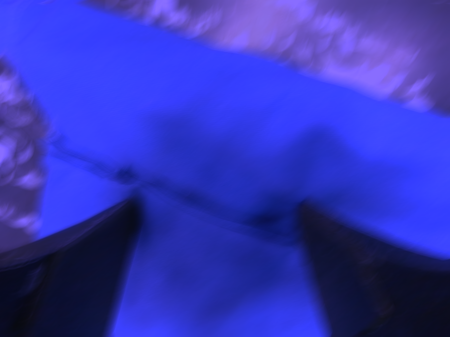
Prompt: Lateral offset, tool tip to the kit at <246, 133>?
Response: 14 mm right

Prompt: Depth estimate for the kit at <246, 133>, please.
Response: About 130 mm

